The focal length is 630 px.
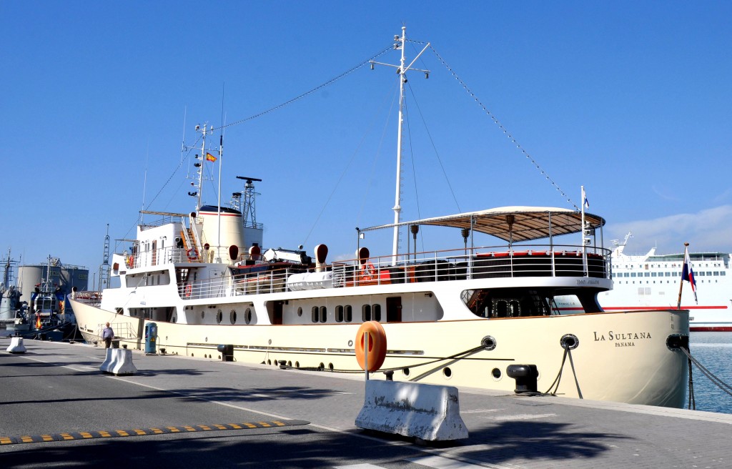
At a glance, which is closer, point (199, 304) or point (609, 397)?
point (609, 397)

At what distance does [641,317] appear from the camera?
545 inches

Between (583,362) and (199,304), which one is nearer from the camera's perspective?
(583,362)

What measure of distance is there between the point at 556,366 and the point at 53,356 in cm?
1903

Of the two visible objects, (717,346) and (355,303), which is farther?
(717,346)

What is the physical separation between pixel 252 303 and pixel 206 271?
548 cm

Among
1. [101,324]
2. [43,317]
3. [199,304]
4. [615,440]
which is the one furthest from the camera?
[43,317]

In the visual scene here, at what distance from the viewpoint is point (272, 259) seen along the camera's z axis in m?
27.7

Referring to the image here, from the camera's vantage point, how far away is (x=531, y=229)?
2002 cm

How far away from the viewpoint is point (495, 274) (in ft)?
56.3

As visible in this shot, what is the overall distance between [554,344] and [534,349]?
505 mm

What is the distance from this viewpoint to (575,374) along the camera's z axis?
14445mm

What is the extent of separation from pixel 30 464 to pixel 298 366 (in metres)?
14.5

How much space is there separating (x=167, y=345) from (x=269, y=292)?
23.8 feet

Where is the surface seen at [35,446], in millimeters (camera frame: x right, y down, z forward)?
(-3952, 2534, 7562)

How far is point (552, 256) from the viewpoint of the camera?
53.1 ft

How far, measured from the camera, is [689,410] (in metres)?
11.3

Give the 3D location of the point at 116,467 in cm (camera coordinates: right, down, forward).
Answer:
(-259, 242, 657)

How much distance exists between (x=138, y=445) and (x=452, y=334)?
989 cm

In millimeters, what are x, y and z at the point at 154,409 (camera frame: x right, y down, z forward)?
(-3642, 3013, 10906)

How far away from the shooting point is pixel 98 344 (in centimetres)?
3266

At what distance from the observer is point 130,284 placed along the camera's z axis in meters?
32.8

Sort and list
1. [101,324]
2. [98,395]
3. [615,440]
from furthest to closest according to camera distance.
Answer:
[101,324] > [98,395] > [615,440]
